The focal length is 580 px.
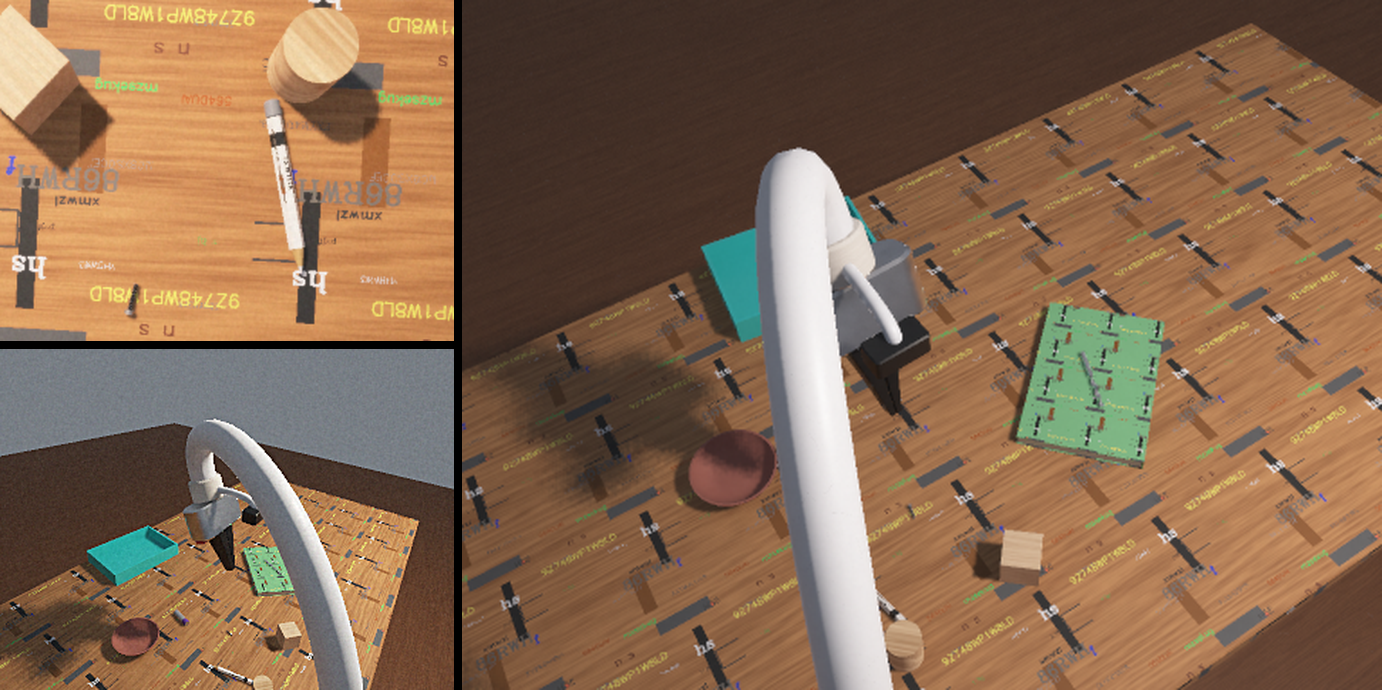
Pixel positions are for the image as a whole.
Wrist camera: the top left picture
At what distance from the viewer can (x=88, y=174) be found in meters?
0.34

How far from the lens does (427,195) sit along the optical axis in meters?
0.36

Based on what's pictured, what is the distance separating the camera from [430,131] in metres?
0.37

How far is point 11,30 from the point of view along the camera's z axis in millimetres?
300

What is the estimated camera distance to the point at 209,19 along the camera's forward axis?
0.36 meters

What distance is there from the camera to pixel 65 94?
336 millimetres

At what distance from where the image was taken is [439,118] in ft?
1.20

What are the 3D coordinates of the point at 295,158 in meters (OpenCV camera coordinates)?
(0.039, -0.006, 0.354)

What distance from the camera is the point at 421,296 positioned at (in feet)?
1.16

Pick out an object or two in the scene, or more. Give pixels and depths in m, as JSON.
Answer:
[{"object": "pencil", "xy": [284, 180], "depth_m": 0.343}, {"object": "cube", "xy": [19, 70], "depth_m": 0.298}, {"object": "bolt", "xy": [132, 298], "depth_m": 0.329}, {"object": "cylinder", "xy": [313, 54], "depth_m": 0.316}]
